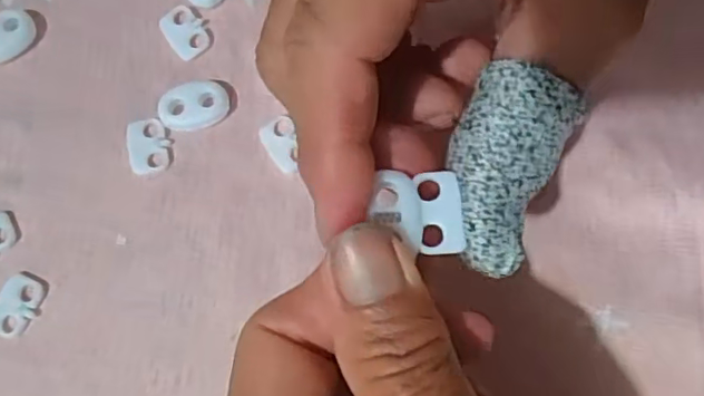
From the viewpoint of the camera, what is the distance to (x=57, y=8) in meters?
0.215

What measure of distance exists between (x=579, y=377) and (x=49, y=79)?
0.192 meters

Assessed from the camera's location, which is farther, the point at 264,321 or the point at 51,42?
the point at 51,42

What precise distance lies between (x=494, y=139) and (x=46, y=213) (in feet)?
0.471

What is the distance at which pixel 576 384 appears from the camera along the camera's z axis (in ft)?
0.605

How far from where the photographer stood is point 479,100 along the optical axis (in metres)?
0.137

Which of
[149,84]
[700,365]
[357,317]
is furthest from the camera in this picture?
[149,84]

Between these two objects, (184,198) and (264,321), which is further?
(184,198)

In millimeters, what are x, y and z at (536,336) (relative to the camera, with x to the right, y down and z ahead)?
(55, 41, 188)

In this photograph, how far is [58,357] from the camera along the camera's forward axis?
0.616 feet

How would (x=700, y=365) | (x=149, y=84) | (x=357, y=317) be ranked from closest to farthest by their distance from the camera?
(x=357, y=317) < (x=700, y=365) < (x=149, y=84)

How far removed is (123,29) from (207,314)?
0.101 meters

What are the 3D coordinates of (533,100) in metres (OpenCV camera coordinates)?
(0.038, -0.020, 0.132)

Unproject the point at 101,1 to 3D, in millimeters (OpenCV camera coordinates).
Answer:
(-86, -67, 215)

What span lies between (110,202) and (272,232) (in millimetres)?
53

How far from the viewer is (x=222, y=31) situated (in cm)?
21.1

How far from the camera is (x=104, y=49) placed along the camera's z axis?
0.697 ft

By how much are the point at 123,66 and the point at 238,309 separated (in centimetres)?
9.1

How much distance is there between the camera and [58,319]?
19.0 cm

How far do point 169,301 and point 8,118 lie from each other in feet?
0.271

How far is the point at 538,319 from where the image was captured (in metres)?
0.190

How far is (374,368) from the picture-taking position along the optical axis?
0.404 ft

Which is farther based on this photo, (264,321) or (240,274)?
(240,274)
